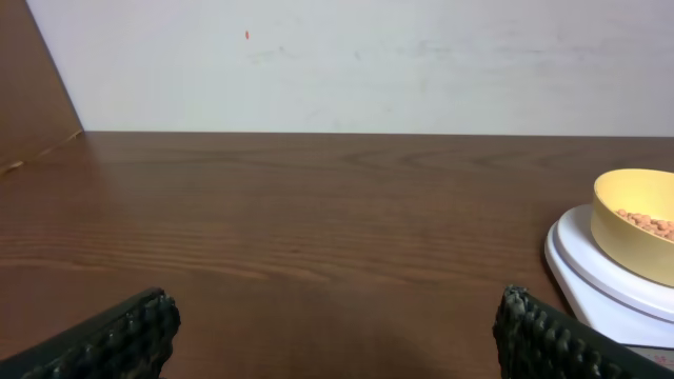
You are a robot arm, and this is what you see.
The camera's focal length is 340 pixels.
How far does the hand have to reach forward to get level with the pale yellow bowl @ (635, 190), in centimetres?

about 21.2 centimetres

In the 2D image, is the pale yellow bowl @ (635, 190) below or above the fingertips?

above

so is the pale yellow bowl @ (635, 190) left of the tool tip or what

nope

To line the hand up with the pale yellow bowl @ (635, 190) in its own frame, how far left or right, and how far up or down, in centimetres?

27.6 centimetres right and 6.6 centimetres down

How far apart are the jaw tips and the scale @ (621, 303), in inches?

about 11.0 inches

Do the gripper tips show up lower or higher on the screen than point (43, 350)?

higher

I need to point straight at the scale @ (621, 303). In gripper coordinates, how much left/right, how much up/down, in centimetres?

21.9 centimetres right and 12.1 centimetres down

